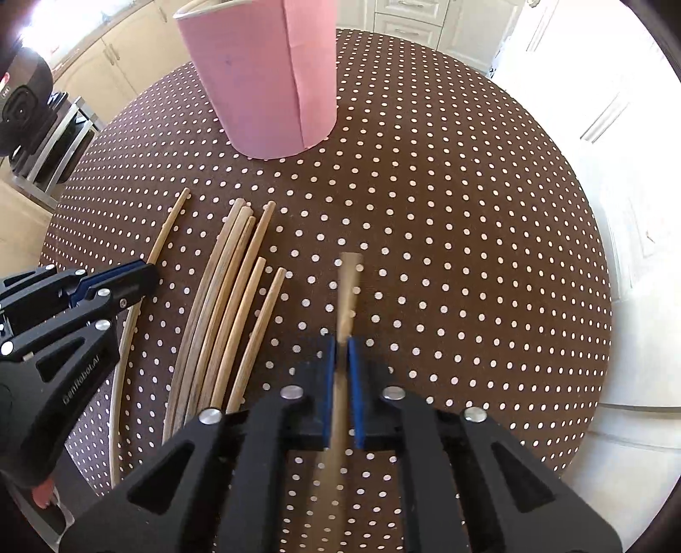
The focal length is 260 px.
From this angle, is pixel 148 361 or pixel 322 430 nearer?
pixel 322 430

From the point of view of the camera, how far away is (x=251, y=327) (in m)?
0.14

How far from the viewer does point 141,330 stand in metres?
0.14

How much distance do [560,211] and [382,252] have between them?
16.0 centimetres

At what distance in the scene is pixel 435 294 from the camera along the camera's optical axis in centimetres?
14.1

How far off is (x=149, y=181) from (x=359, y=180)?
170mm

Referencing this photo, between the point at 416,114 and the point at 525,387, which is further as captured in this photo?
the point at 416,114

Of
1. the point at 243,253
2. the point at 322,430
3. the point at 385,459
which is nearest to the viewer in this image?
the point at 322,430

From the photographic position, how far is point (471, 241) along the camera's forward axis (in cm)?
14.8

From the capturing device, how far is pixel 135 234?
0.15m

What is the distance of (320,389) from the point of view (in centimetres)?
8.4

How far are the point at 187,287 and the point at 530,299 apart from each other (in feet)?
0.72

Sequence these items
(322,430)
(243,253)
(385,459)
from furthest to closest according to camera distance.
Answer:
1. (243,253)
2. (385,459)
3. (322,430)

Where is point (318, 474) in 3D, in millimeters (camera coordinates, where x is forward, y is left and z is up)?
(115, 12, -110)

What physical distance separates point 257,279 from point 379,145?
12.1cm

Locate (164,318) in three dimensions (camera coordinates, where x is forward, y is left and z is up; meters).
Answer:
(0.138, 0.110, -0.026)

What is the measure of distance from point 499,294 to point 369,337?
85 mm

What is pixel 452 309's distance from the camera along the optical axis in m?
0.14

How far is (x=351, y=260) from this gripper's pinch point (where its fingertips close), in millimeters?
49

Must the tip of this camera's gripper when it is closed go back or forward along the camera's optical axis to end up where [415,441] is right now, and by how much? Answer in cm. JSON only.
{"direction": "back", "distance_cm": 7.3}

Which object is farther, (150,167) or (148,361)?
(150,167)

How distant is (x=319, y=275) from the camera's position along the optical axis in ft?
0.47

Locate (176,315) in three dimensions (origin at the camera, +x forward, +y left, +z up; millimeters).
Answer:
(139, 101, -24)

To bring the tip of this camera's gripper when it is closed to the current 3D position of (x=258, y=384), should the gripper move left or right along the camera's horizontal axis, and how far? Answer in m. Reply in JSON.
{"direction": "left", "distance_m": 0.045}

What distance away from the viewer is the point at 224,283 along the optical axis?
0.448 feet

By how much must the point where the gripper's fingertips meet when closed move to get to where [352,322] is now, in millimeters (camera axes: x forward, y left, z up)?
(8, -6, 13)

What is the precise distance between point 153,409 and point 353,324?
0.474 ft
